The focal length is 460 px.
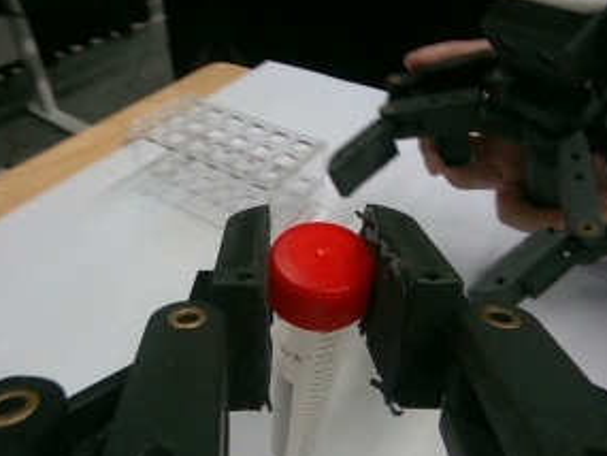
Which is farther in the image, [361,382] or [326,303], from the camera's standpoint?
[361,382]

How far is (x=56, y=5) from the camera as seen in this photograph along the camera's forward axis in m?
2.051

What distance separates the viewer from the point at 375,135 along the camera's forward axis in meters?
0.242

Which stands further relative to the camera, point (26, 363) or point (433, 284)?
point (26, 363)

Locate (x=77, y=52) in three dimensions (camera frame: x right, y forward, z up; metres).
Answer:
(-1.139, 2.256, 0.887)

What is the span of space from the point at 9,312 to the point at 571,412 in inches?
14.74

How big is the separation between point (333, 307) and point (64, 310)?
0.312m

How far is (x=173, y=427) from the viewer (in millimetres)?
49

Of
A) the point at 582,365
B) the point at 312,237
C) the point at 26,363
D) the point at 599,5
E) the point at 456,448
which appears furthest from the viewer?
the point at 582,365

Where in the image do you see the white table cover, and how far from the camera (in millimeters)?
[37, 284], 350 millimeters

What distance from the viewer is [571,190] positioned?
186mm

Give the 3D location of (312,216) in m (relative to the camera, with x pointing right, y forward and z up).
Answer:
(0.007, 0.427, 0.011)

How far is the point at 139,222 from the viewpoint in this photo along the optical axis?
1.346ft

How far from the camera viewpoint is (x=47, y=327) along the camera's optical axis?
32.2 centimetres

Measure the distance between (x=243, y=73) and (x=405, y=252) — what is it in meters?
0.668

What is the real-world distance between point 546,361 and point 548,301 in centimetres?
33.6

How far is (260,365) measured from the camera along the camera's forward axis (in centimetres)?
7.8

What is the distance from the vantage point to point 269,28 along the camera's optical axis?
1369mm
